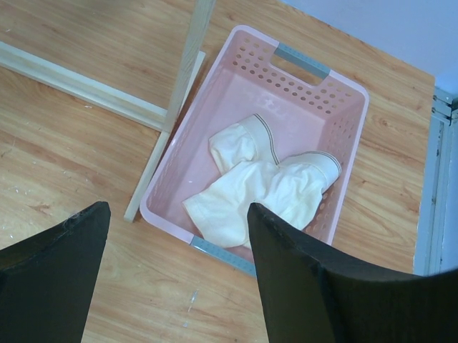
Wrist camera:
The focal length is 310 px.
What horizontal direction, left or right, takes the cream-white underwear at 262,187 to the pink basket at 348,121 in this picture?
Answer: right
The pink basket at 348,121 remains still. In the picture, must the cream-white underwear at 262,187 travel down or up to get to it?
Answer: up
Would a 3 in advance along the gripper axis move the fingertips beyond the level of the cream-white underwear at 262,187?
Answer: no
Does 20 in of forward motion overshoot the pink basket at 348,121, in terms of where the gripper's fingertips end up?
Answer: yes
